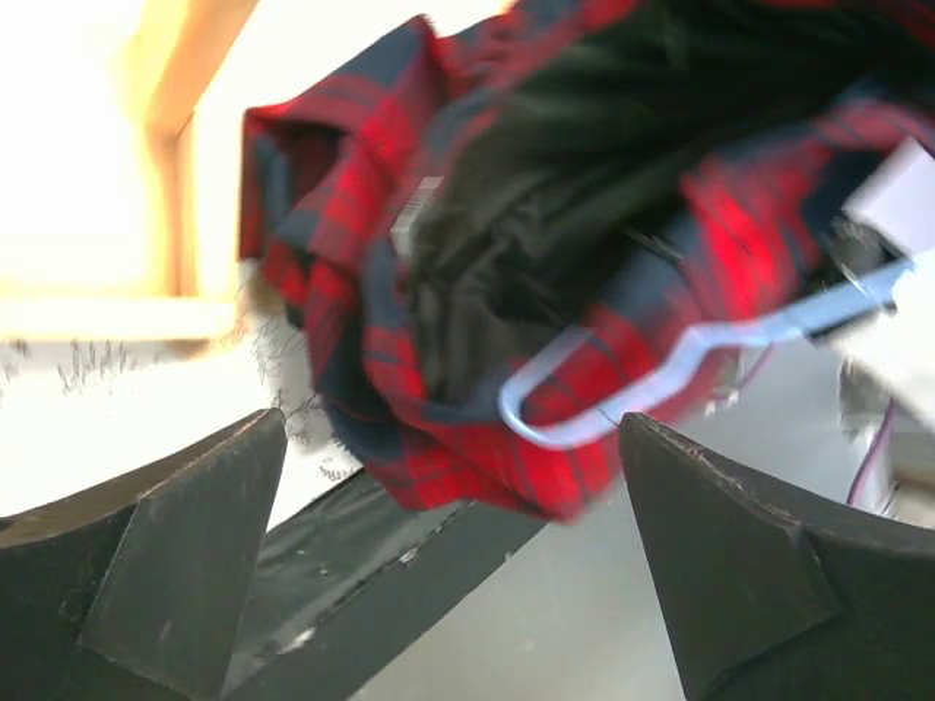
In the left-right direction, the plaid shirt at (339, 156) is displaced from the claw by 2.1 inches left.
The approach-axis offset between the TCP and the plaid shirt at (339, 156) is 6.0 inches.
